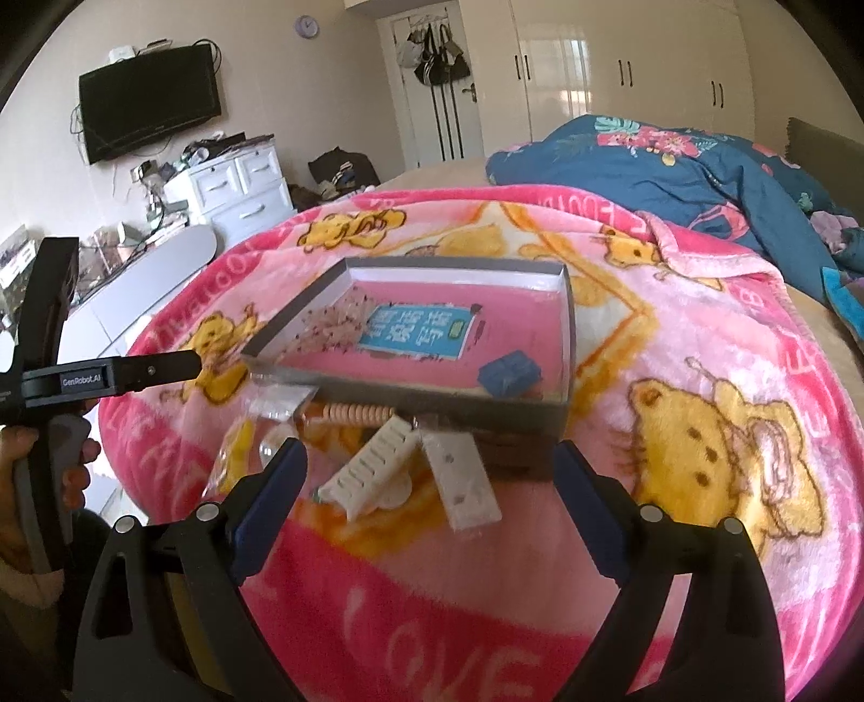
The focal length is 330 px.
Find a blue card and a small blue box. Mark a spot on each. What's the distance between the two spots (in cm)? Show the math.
Blue card: at (418, 332), depth ≈ 34.2 cm
Small blue box: at (511, 372), depth ≈ 25.0 cm
Gap in the image plane ≈ 8.2 cm
Depth gap = 34.2 − 25.0 = 9.2 cm
Straight-line distance = √(gap in the image plane² + depth gap²) = √(8.2² + 9.2²) = 12.3 cm
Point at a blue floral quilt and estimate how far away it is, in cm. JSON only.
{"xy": [674, 161], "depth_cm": 40.4}
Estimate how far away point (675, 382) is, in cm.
24.0
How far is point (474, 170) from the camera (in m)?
1.185
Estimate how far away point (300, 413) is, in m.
0.249
